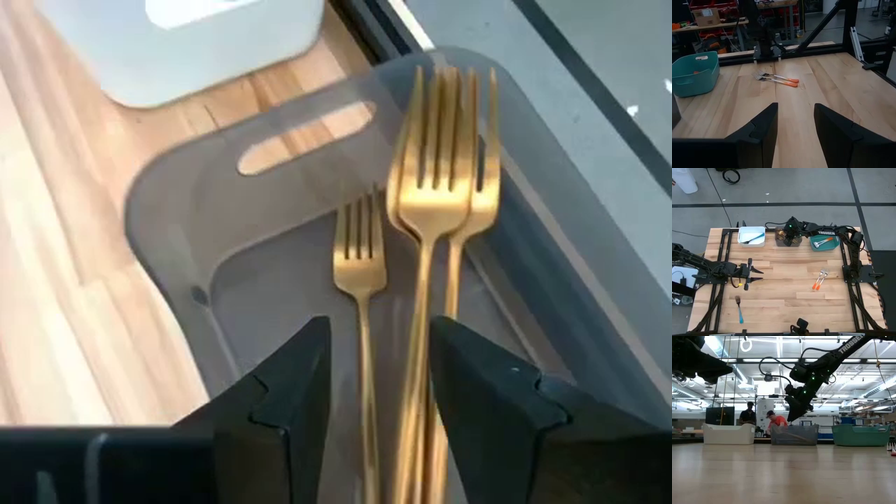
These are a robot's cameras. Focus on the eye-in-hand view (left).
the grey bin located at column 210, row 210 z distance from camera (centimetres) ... 22.3
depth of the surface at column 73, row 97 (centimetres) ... 23.9
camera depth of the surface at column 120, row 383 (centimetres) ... 19.4
